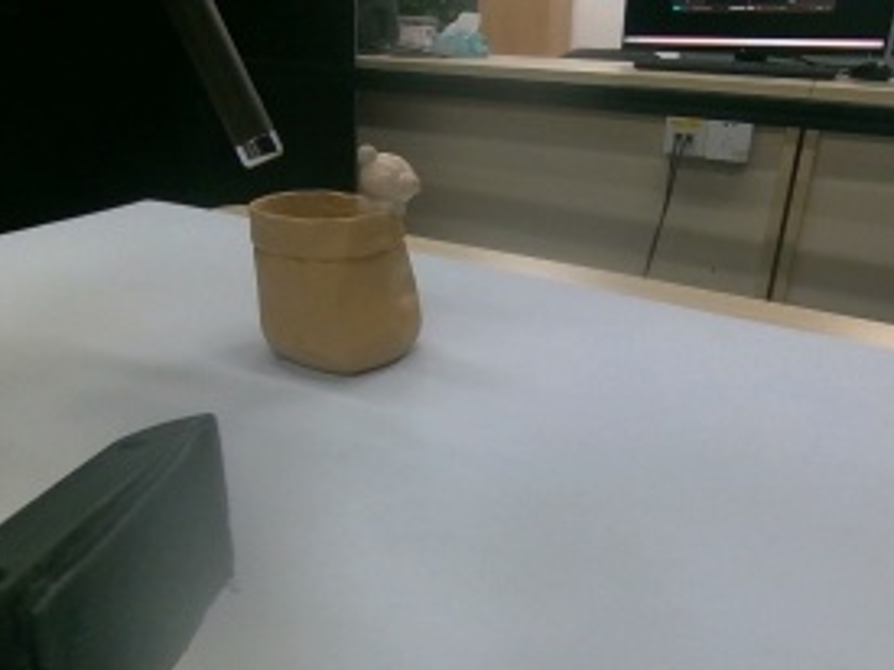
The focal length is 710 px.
**Looking at the picture, what's the actual width of the tan pot? Write numbers in words.**
Eight centimetres

